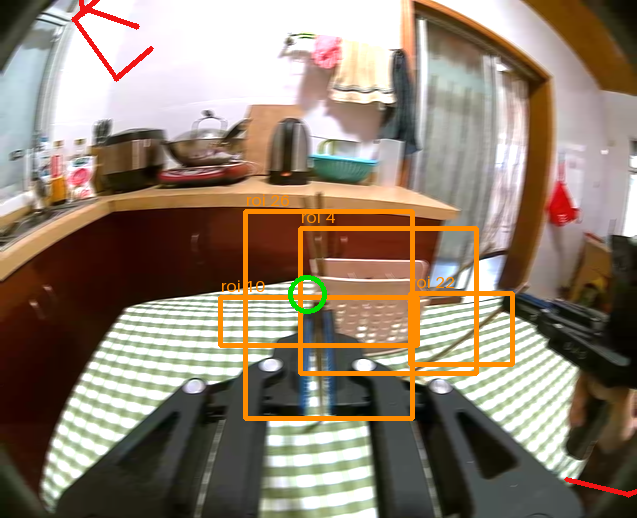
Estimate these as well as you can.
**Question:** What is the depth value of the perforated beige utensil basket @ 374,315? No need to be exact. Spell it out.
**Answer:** Thirty-four centimetres.

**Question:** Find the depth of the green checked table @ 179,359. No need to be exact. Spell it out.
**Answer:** Thirty-two centimetres.

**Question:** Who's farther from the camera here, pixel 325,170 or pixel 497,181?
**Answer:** Pixel 497,181.

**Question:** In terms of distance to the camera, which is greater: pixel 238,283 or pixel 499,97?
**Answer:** Pixel 499,97.

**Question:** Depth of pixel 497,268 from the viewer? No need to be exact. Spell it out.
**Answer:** One hundred ninety-four centimetres.

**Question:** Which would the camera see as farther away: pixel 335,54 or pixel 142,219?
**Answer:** Pixel 335,54.

